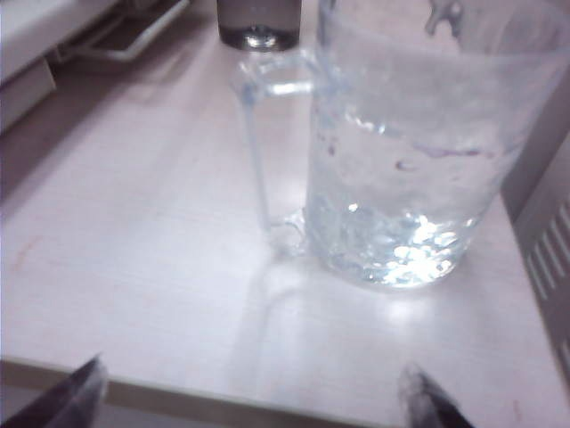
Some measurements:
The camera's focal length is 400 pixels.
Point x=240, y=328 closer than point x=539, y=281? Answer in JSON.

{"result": true}

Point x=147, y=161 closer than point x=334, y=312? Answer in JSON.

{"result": false}

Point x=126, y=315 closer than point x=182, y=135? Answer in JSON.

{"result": true}

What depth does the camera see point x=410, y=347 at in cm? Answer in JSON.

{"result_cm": 14.9}

